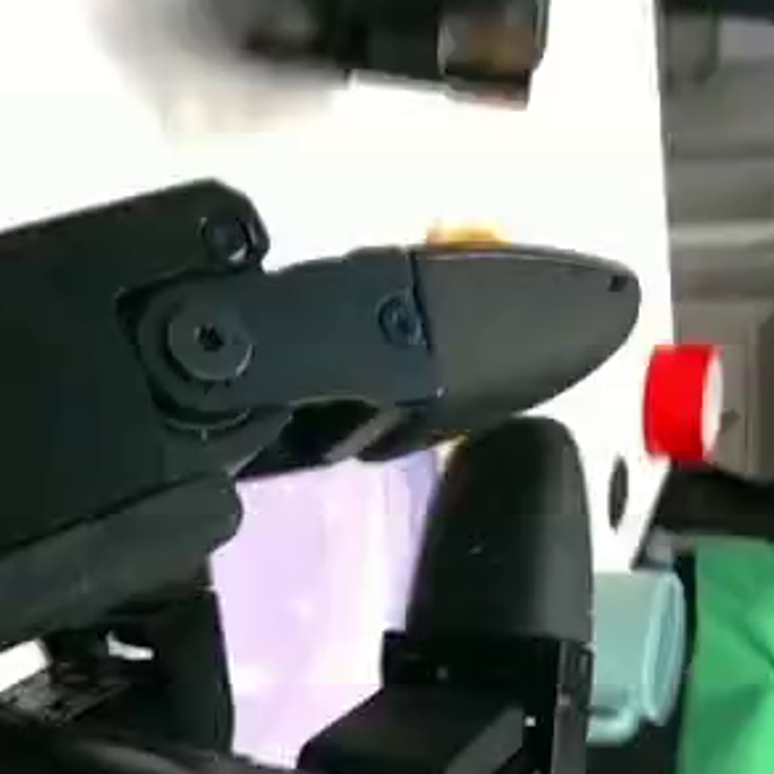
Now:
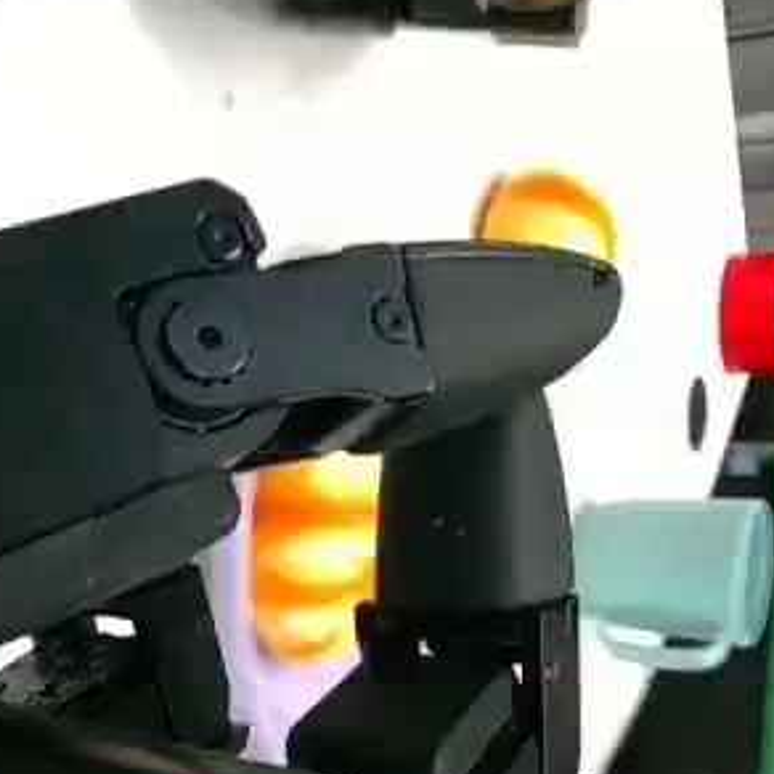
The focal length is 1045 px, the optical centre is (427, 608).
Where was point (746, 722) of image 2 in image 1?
out of view
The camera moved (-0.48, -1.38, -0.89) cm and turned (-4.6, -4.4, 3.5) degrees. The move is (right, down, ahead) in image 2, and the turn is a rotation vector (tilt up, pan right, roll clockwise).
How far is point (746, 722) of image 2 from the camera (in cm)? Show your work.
In image 1: out of view, so can't triangulate
Depth ≈ 100.0 cm
